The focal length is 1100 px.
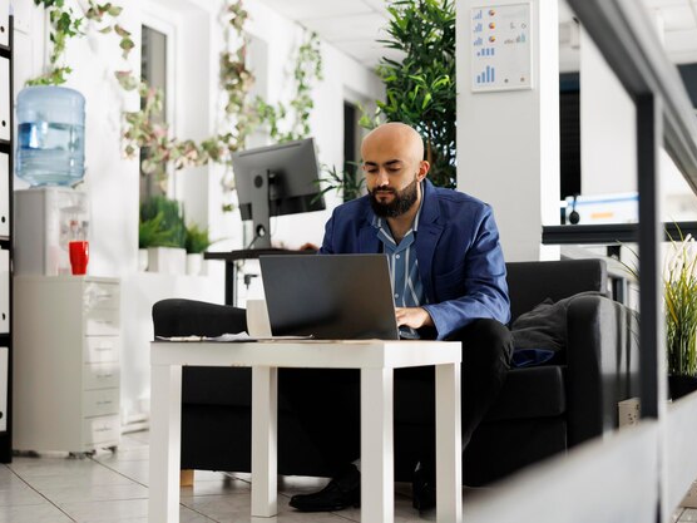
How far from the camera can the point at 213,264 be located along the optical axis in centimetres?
664

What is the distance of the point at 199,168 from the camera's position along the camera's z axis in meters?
6.70

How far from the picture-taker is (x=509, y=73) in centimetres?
418

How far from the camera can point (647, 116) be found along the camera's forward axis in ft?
3.42

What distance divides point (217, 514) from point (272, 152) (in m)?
2.74

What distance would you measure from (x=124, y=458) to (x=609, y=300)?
2325mm

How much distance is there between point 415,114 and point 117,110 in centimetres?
203

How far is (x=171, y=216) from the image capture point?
627 cm

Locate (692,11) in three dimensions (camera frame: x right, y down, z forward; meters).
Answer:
(2.42, -1.75, 7.74)

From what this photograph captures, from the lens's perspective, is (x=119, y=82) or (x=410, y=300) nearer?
(x=410, y=300)

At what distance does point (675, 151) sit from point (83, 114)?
13.5 feet

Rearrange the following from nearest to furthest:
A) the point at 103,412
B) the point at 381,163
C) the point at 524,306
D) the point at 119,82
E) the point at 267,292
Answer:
the point at 267,292, the point at 381,163, the point at 524,306, the point at 103,412, the point at 119,82

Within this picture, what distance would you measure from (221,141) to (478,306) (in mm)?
4074

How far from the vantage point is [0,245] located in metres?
4.56

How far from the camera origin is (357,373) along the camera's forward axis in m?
2.96

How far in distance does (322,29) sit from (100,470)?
462 cm

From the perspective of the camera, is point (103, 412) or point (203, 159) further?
point (203, 159)

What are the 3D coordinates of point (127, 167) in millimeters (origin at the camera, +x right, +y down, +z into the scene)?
(-1187, -504, 5865)

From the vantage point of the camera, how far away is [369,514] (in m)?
2.11

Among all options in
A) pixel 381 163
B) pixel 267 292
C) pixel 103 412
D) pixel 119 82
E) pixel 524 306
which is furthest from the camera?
pixel 119 82

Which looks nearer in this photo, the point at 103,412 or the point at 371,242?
the point at 371,242

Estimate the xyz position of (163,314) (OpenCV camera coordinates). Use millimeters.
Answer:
(-571, 163, 3380)

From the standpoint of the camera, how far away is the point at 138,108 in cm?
597
